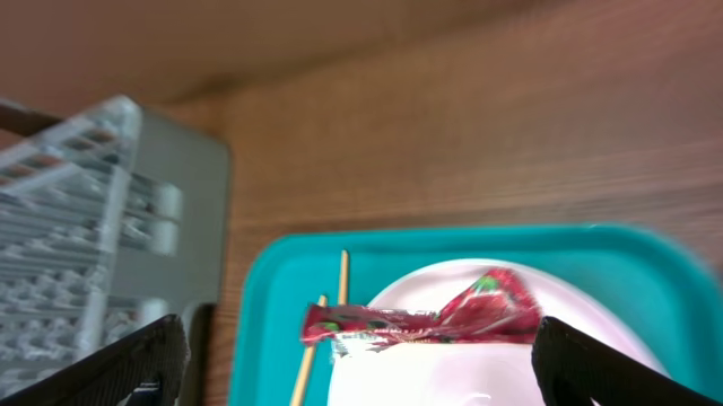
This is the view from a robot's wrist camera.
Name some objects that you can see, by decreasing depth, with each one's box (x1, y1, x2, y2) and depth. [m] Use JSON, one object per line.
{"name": "gray dish rack", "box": [0, 97, 229, 398], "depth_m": 0.274}
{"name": "wooden chopstick", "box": [338, 250, 349, 306], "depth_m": 0.267}
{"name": "wooden chopstick", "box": [290, 295, 328, 406], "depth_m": 0.265}
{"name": "white plate", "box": [328, 259, 665, 406], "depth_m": 0.219}
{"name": "red candy wrapper", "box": [302, 267, 542, 356], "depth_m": 0.200}
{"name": "teal tray", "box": [229, 224, 723, 406], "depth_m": 0.191}

